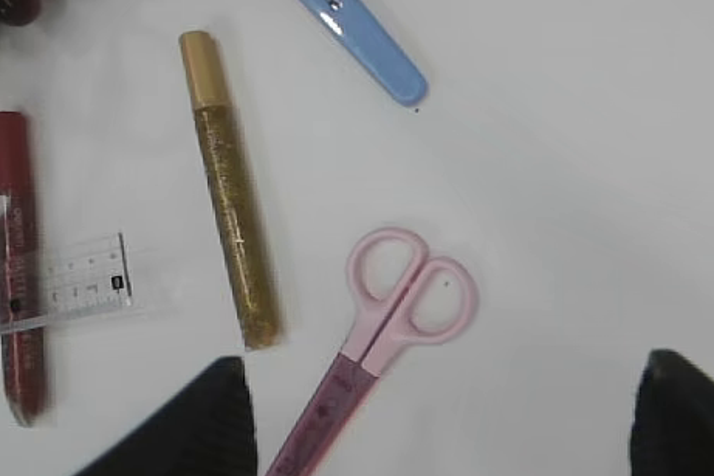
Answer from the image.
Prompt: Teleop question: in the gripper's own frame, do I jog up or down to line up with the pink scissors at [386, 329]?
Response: down

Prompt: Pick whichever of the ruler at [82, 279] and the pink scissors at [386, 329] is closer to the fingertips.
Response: the pink scissors

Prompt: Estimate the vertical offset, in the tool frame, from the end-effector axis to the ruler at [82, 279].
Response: down by 0.073 m

